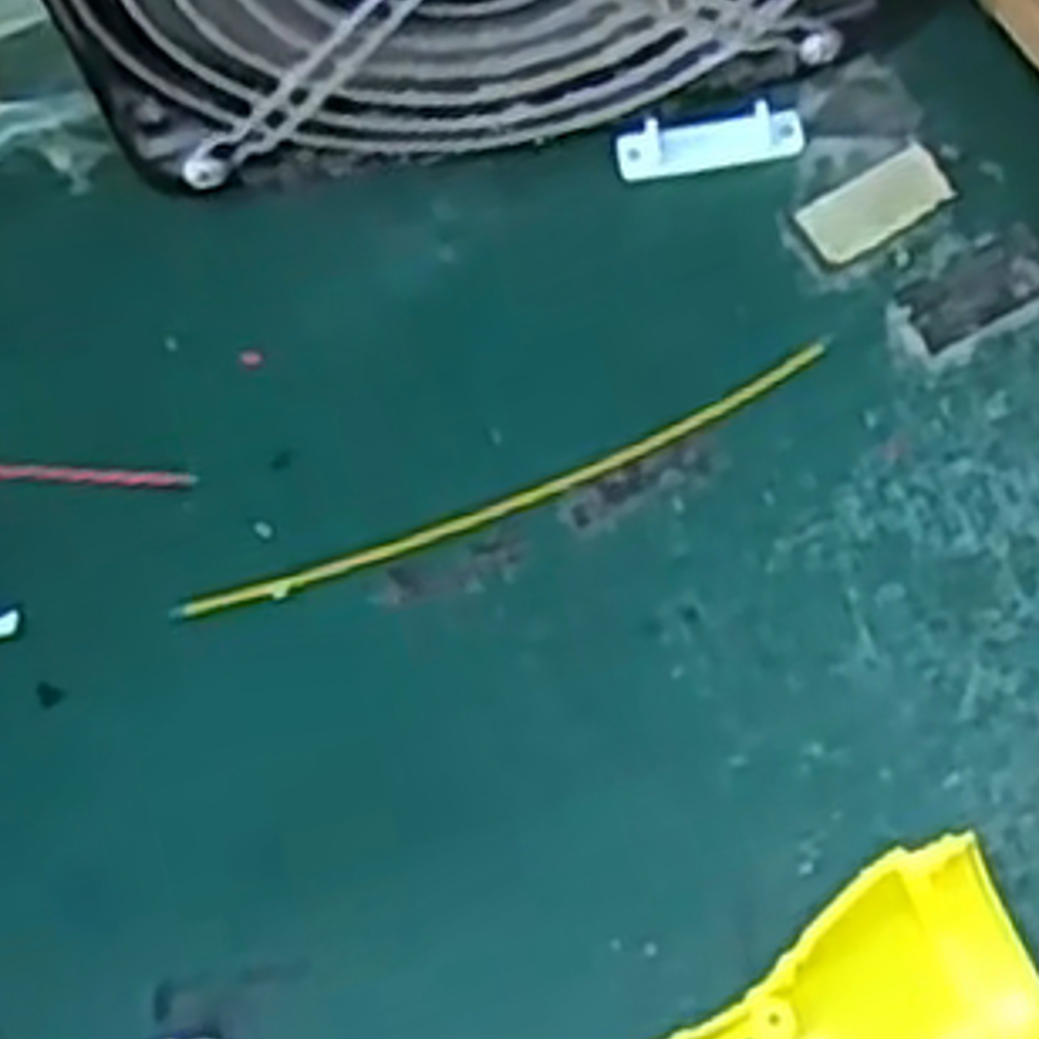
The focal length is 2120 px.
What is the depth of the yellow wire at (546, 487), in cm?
39.6
